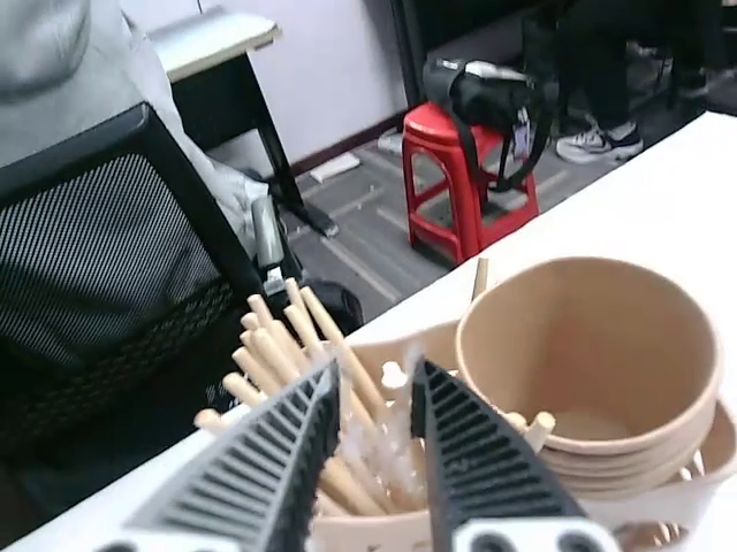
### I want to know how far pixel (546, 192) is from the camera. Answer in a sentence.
Pixel (546, 192) is at a depth of 159.4 cm.

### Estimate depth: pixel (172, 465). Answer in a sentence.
From the lens, pixel (172, 465) is about 35.8 cm away.

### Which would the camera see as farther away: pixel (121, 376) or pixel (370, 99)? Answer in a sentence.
Comparing pixel (370, 99) and pixel (121, 376), the more distant object is pixel (370, 99).

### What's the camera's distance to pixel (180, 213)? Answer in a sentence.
Pixel (180, 213) sits 53.6 cm from the camera.

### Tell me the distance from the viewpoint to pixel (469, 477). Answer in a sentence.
From the viewpoint of this photo, pixel (469, 477) is 8.8 cm away.

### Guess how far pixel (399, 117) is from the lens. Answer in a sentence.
From where the picture was taken, pixel (399, 117) is about 219.4 cm away.

